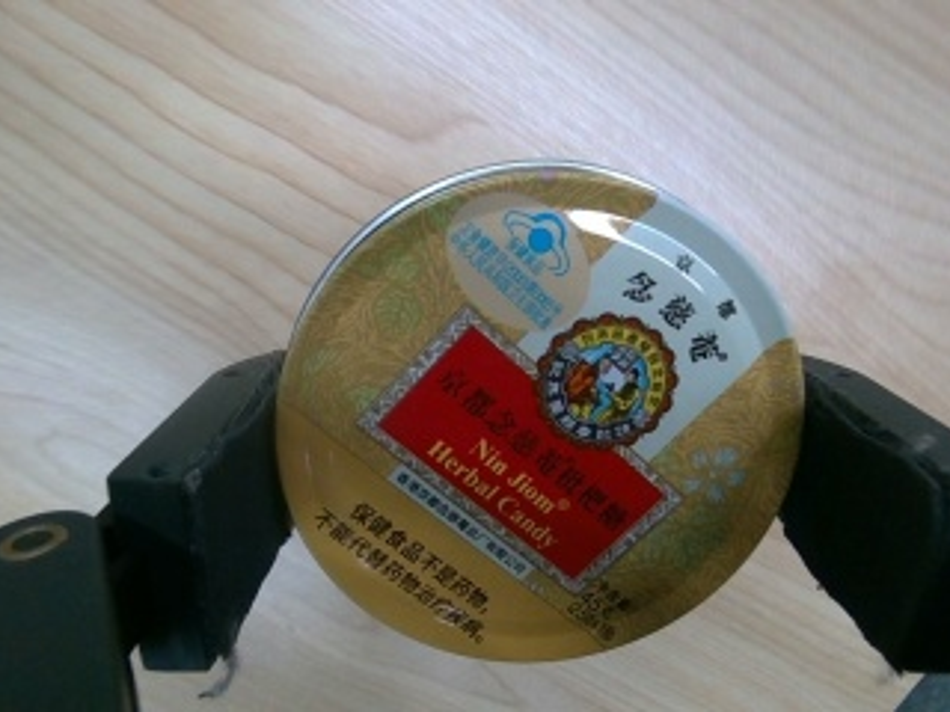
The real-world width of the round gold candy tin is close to 5.9 cm.
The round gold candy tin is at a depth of 7.1 cm.
